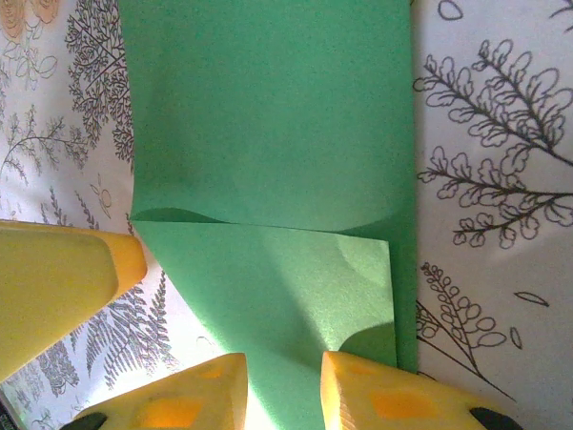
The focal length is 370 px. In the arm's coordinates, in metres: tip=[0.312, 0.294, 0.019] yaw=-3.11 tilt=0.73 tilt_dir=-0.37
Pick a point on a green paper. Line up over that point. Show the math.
Green paper: at (274, 116)
Where the gripper would land: (301, 360)
Gap right in the image ~ -0.005 m
Gap up in the image ~ 0.062 m
Image right, in the arm's axes = (cos(yaw), sin(yaw)) = (cos(-3.11), sin(-3.11)) = (-1.000, -0.032)
Image up, in the arm's axes = (-sin(yaw), cos(yaw)) = (0.032, -1.000)
Move = gap right * image right + gap up * image up = -0.005 * (-1.000, -0.032) + 0.062 * (0.032, -1.000) = (0.007, -0.062) m
Goal = tip + move = (0.312, 0.294) + (0.007, -0.062) = (0.319, 0.232) m
Length of the move = sqrt(0.007**2 + (-0.062)**2) = 0.062 m
Lined up before moving (within 0.02 m)? 0.062 >= 0.02, so no
